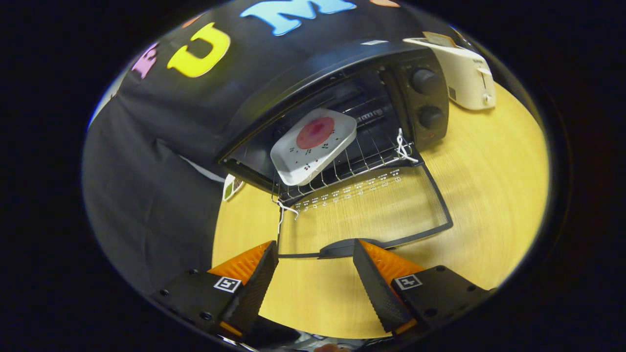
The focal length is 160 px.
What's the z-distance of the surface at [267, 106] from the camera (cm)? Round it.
~15 centimetres
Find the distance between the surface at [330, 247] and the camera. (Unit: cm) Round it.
~21 centimetres
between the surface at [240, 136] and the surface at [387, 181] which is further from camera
the surface at [387, 181]
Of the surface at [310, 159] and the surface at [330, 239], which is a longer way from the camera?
the surface at [310, 159]
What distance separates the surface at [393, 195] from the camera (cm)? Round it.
~21 centimetres
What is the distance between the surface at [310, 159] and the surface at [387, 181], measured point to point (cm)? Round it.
~13 centimetres
